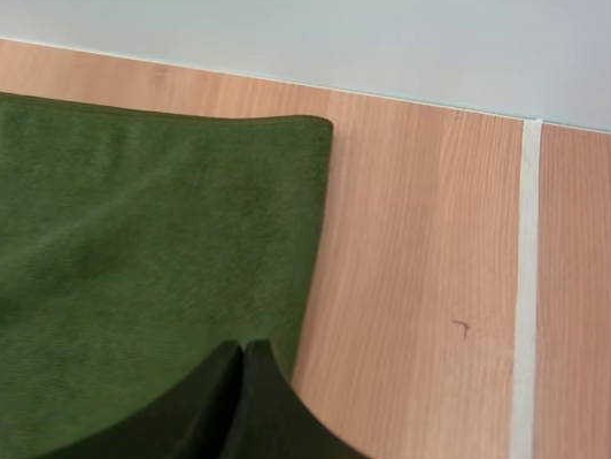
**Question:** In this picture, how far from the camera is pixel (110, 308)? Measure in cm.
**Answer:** 26.6cm

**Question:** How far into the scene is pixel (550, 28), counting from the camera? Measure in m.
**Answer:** 0.245m

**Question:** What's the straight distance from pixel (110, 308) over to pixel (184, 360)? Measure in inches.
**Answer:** 2.2in

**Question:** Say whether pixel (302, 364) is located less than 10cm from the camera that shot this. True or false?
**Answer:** False

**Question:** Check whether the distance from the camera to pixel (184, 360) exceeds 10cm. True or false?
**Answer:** True

